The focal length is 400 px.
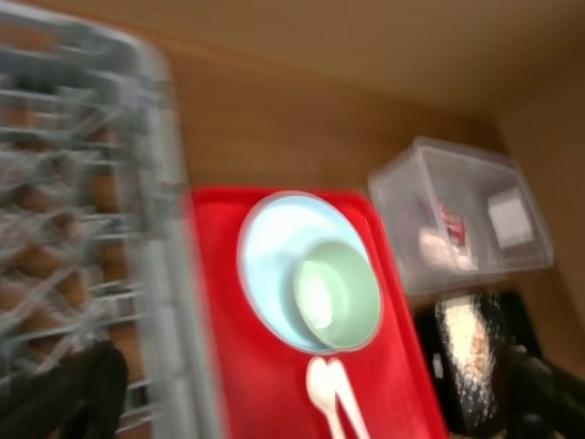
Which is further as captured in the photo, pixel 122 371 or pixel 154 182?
pixel 154 182

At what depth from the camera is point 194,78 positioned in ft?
1.575

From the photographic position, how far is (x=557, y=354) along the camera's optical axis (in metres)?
0.759

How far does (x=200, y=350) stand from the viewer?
26.4 cm

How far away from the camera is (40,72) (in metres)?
0.337

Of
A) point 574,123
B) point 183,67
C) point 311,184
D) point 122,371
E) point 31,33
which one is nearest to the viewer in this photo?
point 122,371

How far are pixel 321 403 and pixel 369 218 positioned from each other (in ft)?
0.843

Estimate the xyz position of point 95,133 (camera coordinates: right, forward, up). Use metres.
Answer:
(-0.180, 0.368, 0.079)

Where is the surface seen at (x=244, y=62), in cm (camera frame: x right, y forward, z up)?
(-6.5, 54.1, 21.3)

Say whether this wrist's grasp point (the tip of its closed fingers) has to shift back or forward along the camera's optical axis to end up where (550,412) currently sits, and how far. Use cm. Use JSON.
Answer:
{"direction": "back", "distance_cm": 2.6}

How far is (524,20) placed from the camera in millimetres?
629

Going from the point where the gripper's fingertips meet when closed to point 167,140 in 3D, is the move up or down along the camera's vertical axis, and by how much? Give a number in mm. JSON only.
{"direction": "up", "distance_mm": 95}

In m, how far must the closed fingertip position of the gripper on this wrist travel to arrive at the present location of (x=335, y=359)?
0.365

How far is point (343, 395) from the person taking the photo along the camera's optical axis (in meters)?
0.420

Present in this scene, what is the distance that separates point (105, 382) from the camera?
0.285 feet

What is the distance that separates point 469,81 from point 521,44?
0.350 ft

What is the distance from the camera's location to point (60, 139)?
0.344 m

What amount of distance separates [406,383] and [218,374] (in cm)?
25.4

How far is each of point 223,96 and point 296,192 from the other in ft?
0.497

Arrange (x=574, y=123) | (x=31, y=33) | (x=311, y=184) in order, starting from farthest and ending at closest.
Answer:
1. (x=574, y=123)
2. (x=311, y=184)
3. (x=31, y=33)

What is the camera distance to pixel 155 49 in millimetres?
461

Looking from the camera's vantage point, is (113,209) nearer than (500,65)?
Yes

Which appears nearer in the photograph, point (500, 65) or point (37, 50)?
point (37, 50)

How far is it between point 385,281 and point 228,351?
251 millimetres

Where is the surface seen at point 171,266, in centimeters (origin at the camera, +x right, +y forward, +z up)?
(-9.0, 30.0, -3.5)

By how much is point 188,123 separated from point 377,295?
0.982 feet

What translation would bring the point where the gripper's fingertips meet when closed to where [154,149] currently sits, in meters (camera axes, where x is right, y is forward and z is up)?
(-0.115, 0.230, 0.091)
